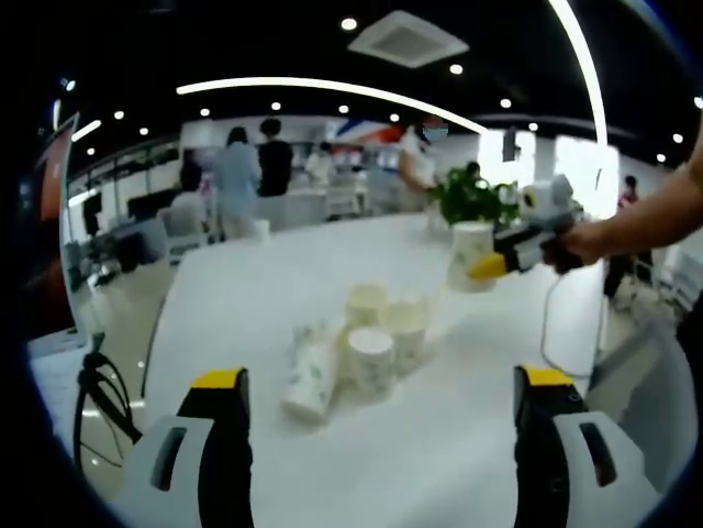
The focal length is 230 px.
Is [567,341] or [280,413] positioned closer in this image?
[280,413]

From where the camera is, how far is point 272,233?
1.03 meters

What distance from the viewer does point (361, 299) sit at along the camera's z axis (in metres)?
0.35

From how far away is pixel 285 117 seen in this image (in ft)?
13.34

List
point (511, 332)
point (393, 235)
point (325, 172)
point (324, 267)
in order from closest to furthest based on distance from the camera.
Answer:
point (511, 332) → point (324, 267) → point (393, 235) → point (325, 172)

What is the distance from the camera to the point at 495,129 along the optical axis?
15.016 feet

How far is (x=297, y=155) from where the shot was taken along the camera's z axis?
14.776ft

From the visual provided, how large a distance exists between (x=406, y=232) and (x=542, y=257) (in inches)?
32.02

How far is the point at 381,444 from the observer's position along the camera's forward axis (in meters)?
0.21

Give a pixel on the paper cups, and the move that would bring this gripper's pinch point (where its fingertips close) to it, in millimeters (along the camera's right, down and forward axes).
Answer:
(368,341), offset (-5, 33, 142)

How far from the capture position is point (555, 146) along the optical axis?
3.50 m

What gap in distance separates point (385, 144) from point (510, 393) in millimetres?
5879

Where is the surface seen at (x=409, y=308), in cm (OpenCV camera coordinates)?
(5.0, 5.6, 33.9)

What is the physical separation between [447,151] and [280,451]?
7.24 metres

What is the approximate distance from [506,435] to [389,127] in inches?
258.44

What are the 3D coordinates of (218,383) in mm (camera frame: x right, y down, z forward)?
(-72, 52, 81)

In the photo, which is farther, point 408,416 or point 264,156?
point 264,156

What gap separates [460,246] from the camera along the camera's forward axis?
0.29 meters
